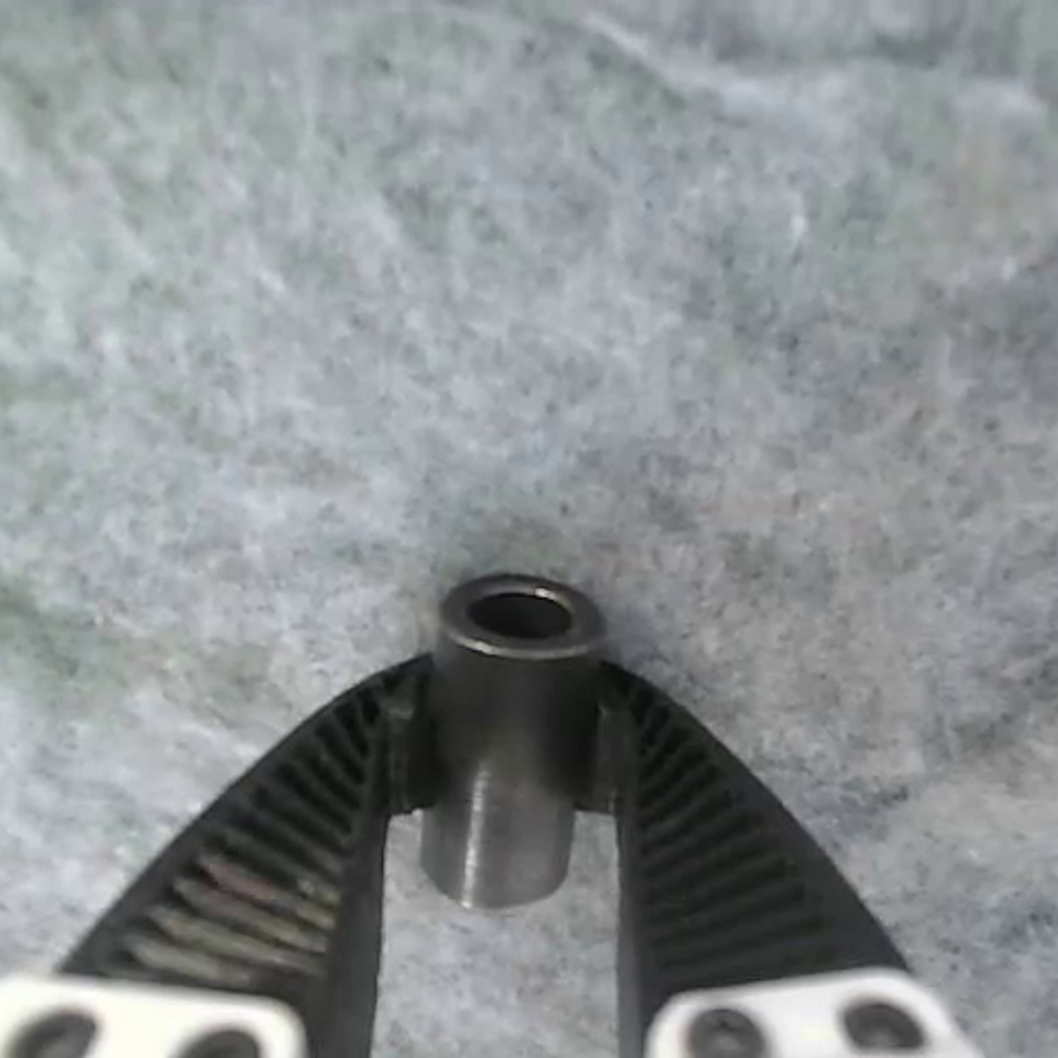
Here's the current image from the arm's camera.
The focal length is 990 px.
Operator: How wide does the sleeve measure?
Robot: 1.9 cm
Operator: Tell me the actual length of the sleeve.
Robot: 3.7 cm
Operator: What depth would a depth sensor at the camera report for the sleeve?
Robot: 10.6 cm
